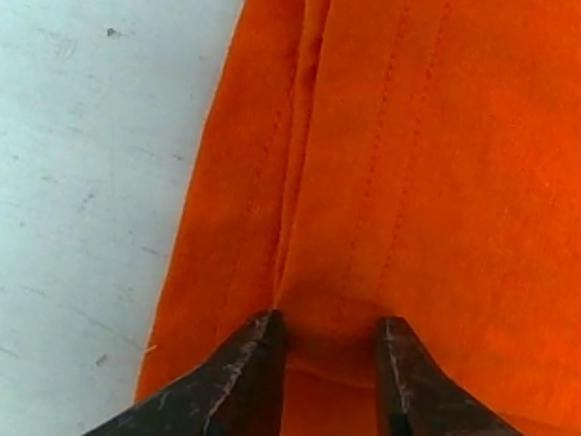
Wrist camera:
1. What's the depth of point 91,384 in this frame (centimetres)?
About 16.7 centimetres.
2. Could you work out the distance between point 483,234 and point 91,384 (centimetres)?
About 9.2 centimetres.
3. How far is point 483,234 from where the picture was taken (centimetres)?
About 14.2 centimetres.
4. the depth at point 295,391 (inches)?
About 6.0 inches.
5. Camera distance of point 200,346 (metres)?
About 0.155 metres.
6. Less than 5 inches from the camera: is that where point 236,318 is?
No.
